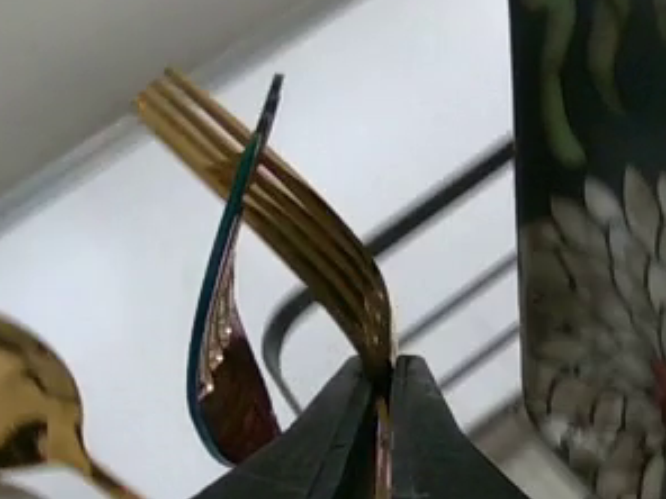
The spot at pixel (610, 392) vs the spot at pixel (448, 12): is the first one nearer the camera?
1: Yes
2: No
-> 1
Going by depth from the camera, is the spot at pixel (7, 133) the nearer one relative to the spot at pixel (374, 329)?
1: No
2: Yes
-> 1
The spot at pixel (599, 239) and the spot at pixel (496, 100): which of them is farther from the lens?
1: the spot at pixel (599, 239)
2: the spot at pixel (496, 100)
-> 2
Tell me how far into the scene the spot at pixel (469, 25) sits, measured from the camera.
1: 125.1 centimeters
2: 58.9 centimeters
-> 2
